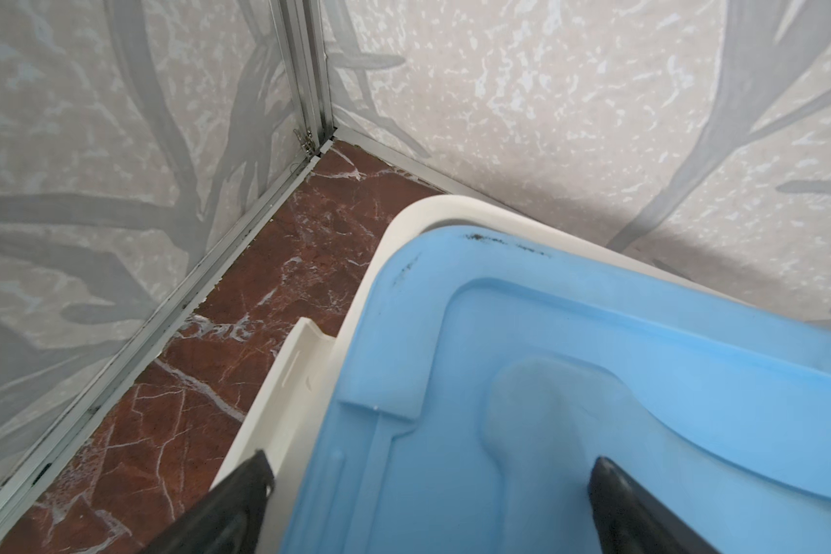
### Which way is the blue lid from the hand, and how far along each of the hand's axes (centimeters)? Roughly is fine. Spell it out.
Nine centimetres to the right, zero centimetres up and three centimetres forward.

